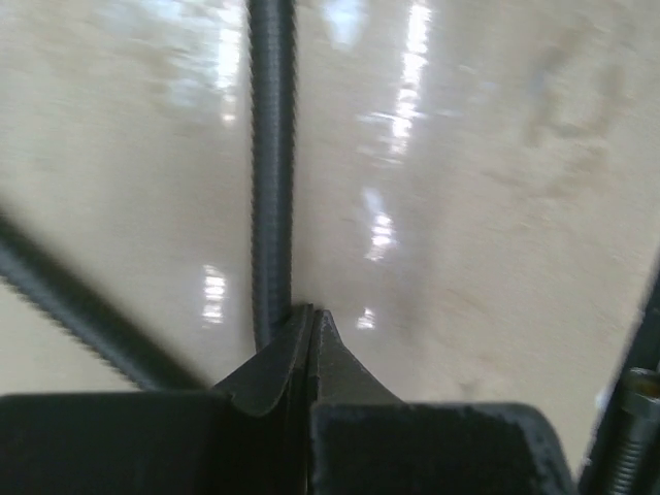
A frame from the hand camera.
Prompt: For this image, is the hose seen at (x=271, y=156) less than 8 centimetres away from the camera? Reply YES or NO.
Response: NO

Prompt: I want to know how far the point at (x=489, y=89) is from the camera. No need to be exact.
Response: I'd estimate 13 centimetres.

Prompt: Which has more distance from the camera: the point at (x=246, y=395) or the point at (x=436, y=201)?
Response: The point at (x=436, y=201).

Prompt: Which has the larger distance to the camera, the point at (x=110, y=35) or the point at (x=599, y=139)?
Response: It would be the point at (x=599, y=139).

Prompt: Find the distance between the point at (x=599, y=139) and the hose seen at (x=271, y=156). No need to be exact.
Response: My estimate is 12 centimetres.

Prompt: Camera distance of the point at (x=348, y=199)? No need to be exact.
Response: Looks like 14 centimetres.

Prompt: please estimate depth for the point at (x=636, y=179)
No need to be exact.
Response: It's 15 centimetres away.

